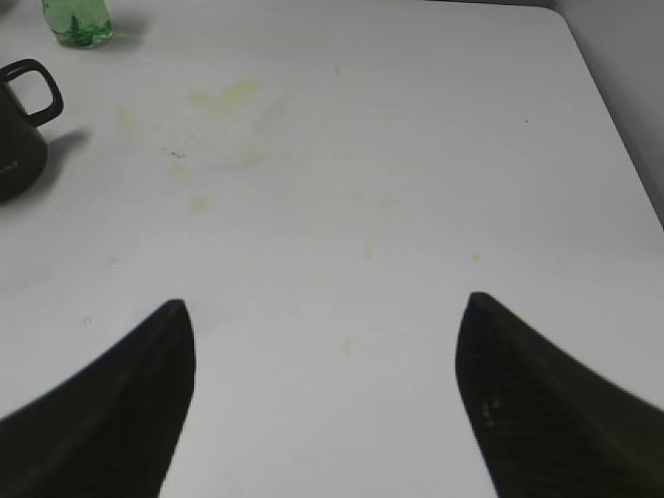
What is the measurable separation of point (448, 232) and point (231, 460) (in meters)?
0.224

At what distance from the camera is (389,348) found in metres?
0.337

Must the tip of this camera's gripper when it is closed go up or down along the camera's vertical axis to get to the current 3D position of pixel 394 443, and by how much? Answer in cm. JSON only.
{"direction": "down", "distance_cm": 9.9}

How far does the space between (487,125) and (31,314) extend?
40.4cm

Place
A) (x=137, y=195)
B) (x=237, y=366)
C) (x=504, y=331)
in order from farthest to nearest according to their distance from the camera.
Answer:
(x=137, y=195), (x=237, y=366), (x=504, y=331)

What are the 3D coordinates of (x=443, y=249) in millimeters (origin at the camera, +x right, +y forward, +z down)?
(84, 389, 15)

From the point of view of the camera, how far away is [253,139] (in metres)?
0.456

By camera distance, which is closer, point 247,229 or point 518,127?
point 247,229

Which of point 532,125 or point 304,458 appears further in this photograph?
point 532,125

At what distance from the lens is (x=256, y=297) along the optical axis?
356mm

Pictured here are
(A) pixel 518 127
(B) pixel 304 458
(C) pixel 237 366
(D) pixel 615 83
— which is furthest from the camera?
(D) pixel 615 83

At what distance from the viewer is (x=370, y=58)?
21.40 inches

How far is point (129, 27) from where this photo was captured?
1.847 feet

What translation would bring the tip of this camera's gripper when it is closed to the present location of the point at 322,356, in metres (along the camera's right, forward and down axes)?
(-0.007, 0.210, 0.057)

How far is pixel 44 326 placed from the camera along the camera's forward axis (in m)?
0.336

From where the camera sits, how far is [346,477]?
0.942ft

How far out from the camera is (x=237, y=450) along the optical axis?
29.4 centimetres

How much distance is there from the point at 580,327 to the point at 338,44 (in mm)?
377

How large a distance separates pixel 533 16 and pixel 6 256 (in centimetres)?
59.9

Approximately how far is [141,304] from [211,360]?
0.216 ft

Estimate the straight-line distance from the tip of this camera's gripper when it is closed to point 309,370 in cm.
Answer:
21.4

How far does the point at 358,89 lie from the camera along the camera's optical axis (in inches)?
20.03

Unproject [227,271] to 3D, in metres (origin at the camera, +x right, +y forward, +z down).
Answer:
(-0.077, 0.368, 0.030)

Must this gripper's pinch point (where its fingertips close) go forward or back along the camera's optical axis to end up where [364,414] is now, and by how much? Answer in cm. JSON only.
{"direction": "forward", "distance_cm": 18.8}

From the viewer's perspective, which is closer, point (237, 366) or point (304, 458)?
point (304, 458)

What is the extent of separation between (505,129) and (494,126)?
11mm

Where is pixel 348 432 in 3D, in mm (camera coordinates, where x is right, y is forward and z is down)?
(8, 302, 119)
